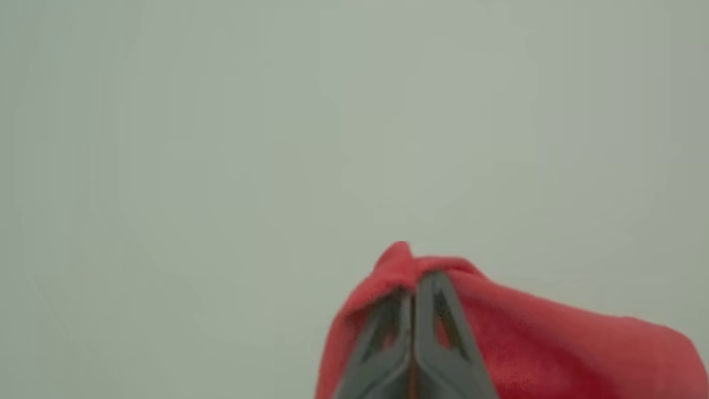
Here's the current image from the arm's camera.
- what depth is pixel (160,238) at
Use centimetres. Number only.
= 50.0
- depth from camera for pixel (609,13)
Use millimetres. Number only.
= 519
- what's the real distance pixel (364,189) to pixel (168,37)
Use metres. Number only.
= 0.222
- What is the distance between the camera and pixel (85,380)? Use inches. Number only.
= 19.7
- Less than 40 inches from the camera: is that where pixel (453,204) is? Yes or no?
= Yes.
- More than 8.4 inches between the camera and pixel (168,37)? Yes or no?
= Yes.
